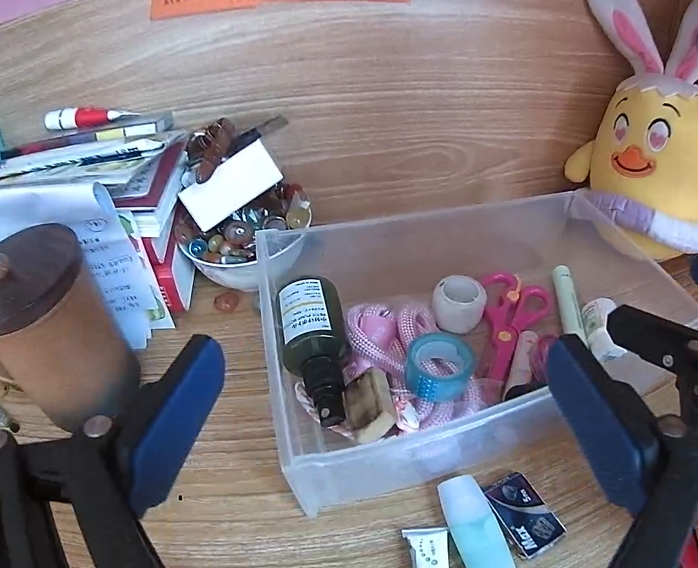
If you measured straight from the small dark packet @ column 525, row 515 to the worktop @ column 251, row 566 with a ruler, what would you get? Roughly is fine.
6 inches
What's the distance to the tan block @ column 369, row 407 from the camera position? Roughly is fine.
8 inches
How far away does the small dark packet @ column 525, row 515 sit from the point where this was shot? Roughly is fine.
7 inches
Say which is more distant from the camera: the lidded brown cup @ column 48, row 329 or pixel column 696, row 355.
the lidded brown cup @ column 48, row 329
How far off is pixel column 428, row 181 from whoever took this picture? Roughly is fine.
15 inches
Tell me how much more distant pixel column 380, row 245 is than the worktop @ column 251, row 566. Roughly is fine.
4 inches
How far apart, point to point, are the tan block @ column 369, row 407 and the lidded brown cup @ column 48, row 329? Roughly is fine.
7 inches
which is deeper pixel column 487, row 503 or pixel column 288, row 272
pixel column 288, row 272
